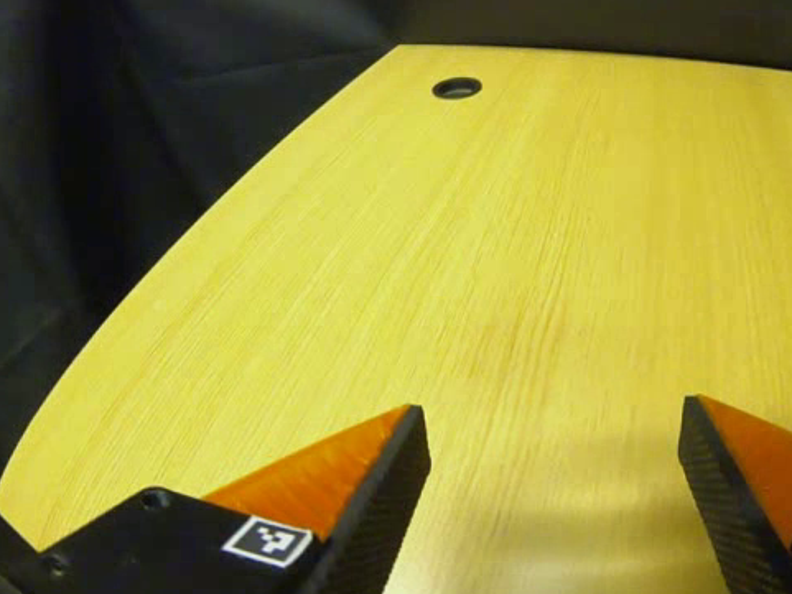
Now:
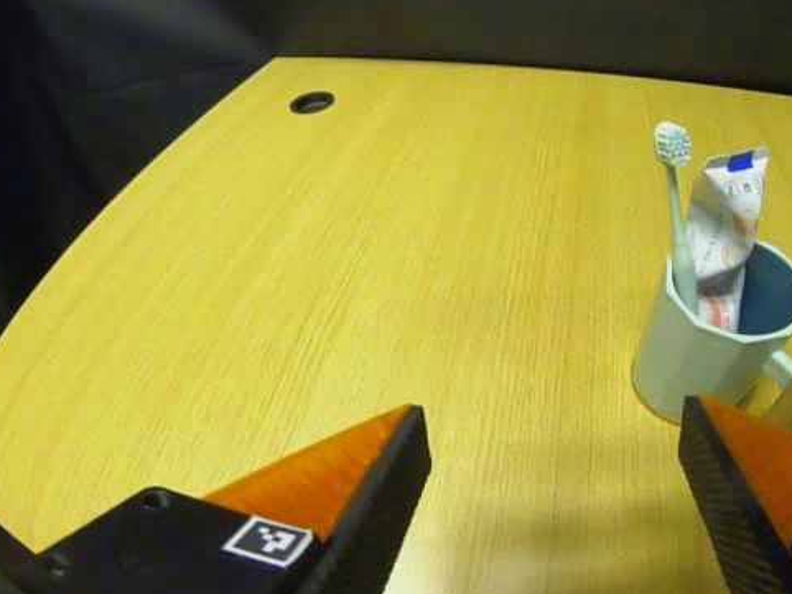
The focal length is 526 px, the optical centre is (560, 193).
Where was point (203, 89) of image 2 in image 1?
[318, 74]
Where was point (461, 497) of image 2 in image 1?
hidden
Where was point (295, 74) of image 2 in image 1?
[429, 60]
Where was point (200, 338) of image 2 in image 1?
[366, 346]
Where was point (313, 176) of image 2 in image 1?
[469, 165]
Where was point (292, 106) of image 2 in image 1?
[434, 91]
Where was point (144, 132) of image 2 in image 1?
[245, 120]
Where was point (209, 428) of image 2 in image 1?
hidden
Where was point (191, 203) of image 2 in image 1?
[330, 189]
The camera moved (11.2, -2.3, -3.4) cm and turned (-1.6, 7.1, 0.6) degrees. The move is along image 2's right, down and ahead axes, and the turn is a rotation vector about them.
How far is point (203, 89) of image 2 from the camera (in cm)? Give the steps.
Same point in image 1: (318, 74)
Lens distortion: too large to triangulate
Depth by eye ≈ 61.2 cm
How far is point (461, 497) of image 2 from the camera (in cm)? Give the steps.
Same point in image 1: hidden, so can't triangulate
Depth by eye ≈ 23.2 cm
